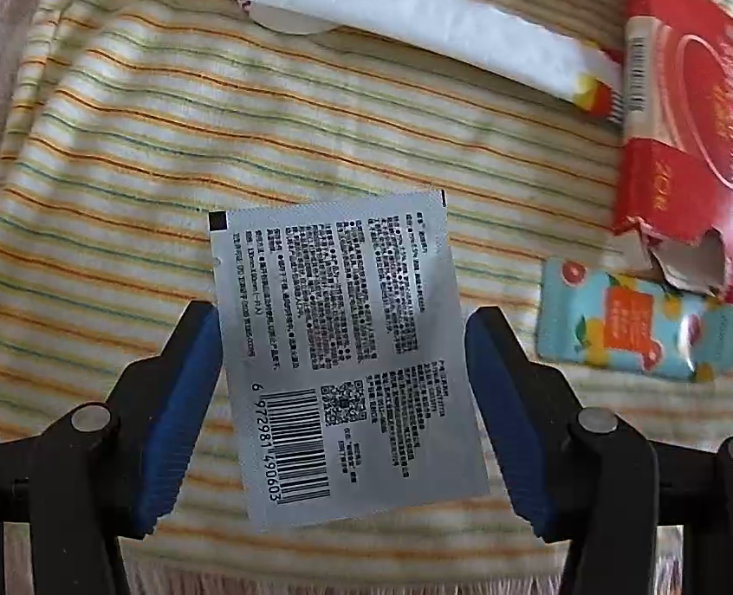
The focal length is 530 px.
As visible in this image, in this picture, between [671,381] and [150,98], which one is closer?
[150,98]

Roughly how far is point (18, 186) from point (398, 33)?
0.444ft

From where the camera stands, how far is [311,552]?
0.16m

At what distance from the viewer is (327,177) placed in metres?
0.17

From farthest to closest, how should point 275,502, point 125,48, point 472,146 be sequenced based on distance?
point 472,146 → point 125,48 → point 275,502

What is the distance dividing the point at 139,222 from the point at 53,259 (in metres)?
0.03

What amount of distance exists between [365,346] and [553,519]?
0.06m

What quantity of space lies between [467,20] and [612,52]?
8.8 centimetres

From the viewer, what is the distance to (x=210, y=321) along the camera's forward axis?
0.11 m

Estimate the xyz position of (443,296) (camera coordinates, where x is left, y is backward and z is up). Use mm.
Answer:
(-19, -129, 0)

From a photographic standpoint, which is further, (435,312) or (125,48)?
(125,48)

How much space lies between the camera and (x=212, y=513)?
0.493ft

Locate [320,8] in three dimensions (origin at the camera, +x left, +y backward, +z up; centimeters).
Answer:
(1.4, -15.2, 9.1)

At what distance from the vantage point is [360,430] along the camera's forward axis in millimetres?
122

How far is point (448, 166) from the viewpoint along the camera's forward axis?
182 mm

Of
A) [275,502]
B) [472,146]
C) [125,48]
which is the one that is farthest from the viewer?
[472,146]

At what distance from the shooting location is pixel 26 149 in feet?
0.46

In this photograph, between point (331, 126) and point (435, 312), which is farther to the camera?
point (331, 126)

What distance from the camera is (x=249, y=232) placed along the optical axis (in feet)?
0.40

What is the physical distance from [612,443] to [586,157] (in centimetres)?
15.3

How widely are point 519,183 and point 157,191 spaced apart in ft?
0.41

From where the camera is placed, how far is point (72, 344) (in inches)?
5.65

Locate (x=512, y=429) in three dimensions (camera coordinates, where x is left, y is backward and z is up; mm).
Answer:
(-26, -92, -24)
